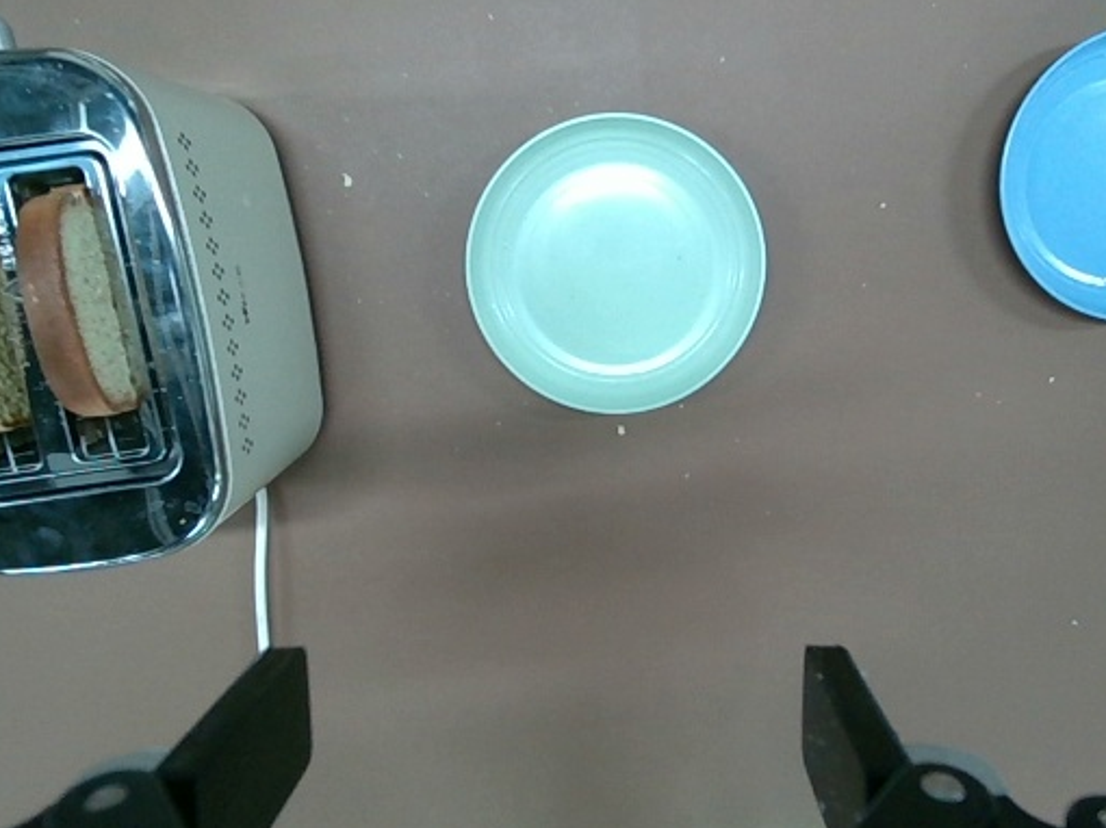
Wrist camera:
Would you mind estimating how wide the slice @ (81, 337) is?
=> About 4.4cm across.
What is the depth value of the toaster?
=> 40.7cm or so.
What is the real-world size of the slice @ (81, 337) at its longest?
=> Around 10.0cm, longest side.
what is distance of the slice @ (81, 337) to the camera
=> Maybe 35.6cm.
